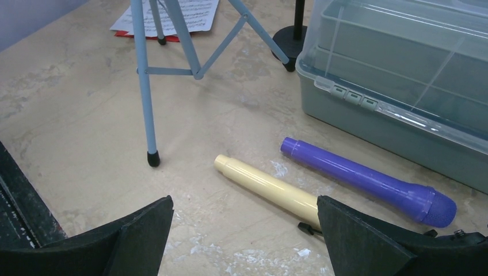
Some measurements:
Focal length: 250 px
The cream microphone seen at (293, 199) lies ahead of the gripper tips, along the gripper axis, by 4.3 in.
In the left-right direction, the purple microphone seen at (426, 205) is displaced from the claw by 8.7 in to the right.
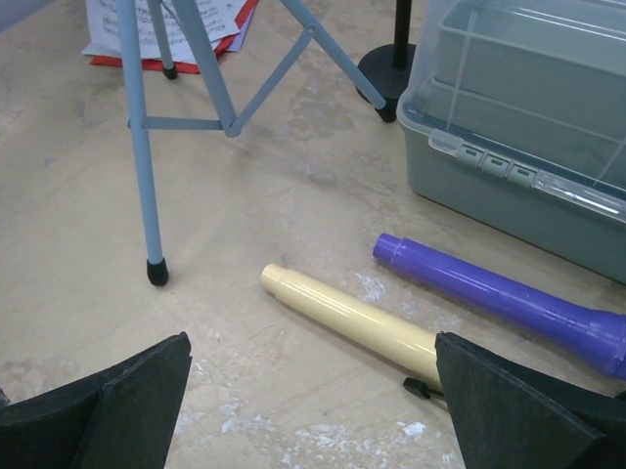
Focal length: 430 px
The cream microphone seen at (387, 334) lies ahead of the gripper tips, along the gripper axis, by 4.5 in.
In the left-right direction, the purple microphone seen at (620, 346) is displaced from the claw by 8.7 in to the right.
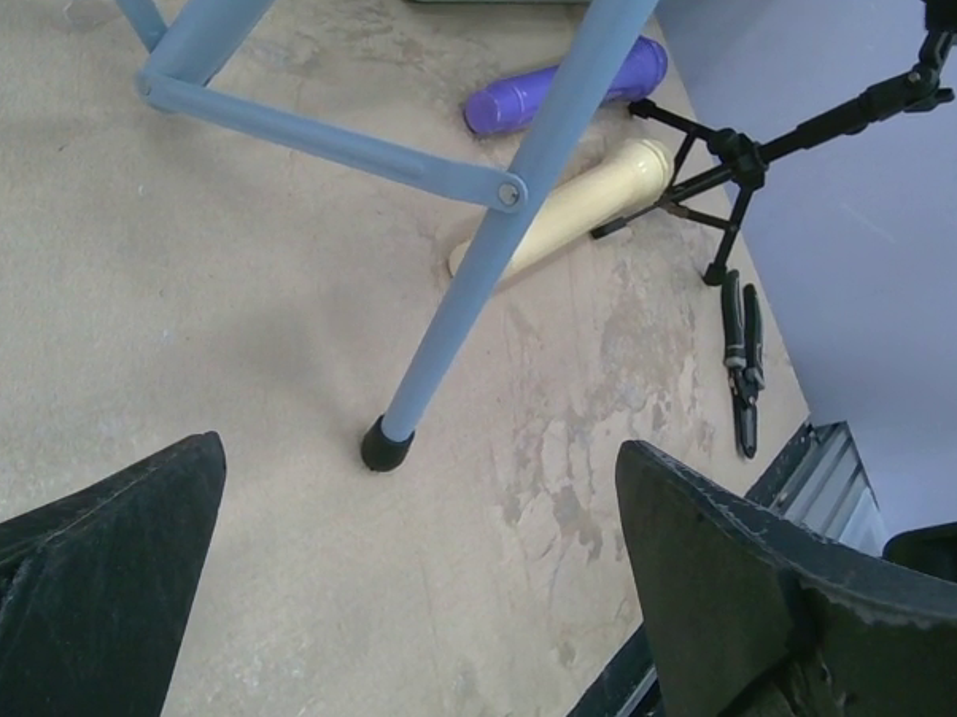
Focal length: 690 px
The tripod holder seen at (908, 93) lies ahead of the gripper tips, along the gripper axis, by 12.1 in.
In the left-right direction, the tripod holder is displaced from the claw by 11.3 in to the right.
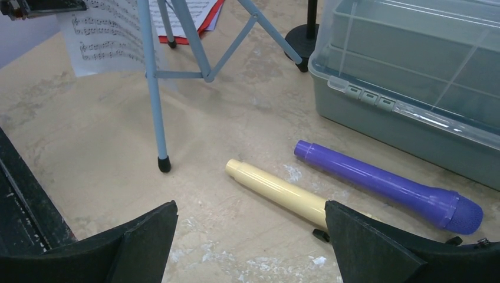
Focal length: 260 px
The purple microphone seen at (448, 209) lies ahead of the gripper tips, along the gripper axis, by 3.1 in.
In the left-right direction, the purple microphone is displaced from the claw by 8.9 in to the right.
